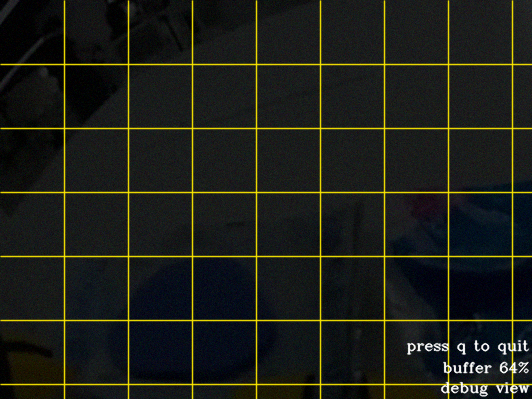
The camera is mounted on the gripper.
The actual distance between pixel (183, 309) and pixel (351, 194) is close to 123 millimeters.
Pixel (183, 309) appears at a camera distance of 185 millimeters.
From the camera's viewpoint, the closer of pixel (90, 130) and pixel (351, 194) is pixel (351, 194).
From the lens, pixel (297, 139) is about 286 millimeters away.
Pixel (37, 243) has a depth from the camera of 405 millimeters.
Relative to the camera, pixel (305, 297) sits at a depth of 159 millimeters.
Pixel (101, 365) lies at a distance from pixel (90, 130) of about 701 millimeters.
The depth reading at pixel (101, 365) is 185 millimeters.
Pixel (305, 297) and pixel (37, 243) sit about 421 millimeters from each other.
